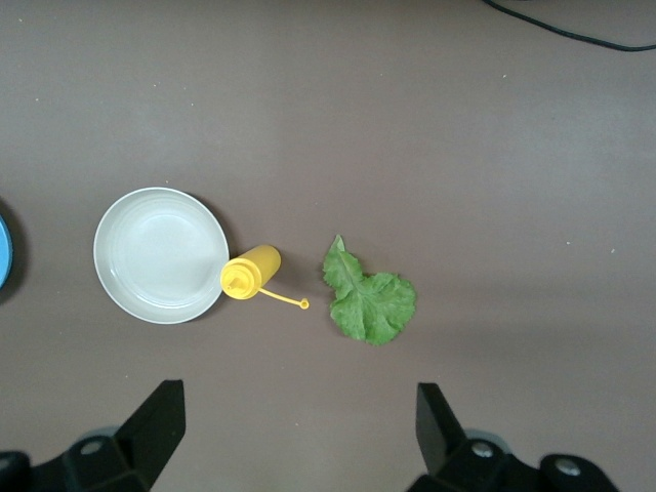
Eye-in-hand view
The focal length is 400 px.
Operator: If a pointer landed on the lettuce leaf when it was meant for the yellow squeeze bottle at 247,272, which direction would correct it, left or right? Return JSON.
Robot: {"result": "left"}
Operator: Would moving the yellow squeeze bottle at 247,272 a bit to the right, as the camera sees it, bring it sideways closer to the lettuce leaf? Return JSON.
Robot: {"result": "yes"}
